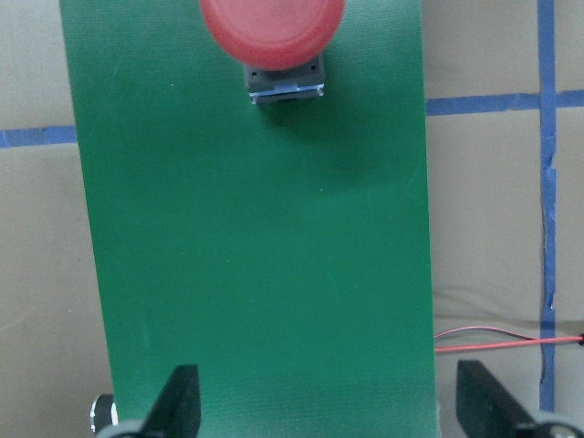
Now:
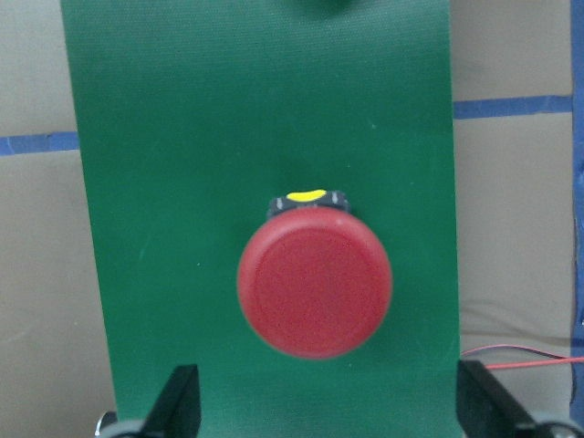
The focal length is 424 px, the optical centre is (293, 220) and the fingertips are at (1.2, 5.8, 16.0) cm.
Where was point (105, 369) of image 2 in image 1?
[101, 356]
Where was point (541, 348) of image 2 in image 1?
[512, 330]
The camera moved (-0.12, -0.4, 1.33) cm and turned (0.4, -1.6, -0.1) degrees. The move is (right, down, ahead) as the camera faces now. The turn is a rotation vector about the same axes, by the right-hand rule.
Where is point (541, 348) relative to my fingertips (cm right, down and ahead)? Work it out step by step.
In image 1: (512, 330)
Lens distortion: small
Without the rotation = (512, 330) rotated by (-0.4, 1.6, 0.1) degrees = (527, 335)
Shift in x = 527 - 541 = -14 px
Pixels from centre = 527 - 293 = 234 px
Depth = (focal length * move right - pixels from centre * move ahead) / shift = (424 * (-0.12) - 234 * 1.33) / (-14) = (-50.88 - 311.22) / (-14) = -362.1 / (-14) = 25.9 cm
Right of the camera: about 15.3 cm
Down from the camera: about 7.8 cm
From the fingertips = (right, down, depth) - fingertips = (15.3, 7.8, 25.9) - (1.2, 5.8, 16.0) = (14.1, 2.0, 9.9) cm
Would the fingertips close on that exact spot? no
